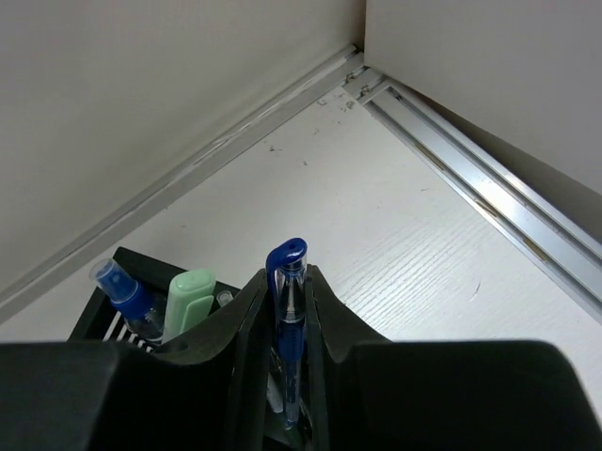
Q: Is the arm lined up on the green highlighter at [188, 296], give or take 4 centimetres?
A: no
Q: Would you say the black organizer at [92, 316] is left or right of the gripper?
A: left
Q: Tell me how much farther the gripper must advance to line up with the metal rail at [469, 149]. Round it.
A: 23 centimetres
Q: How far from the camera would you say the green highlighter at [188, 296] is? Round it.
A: 18 centimetres
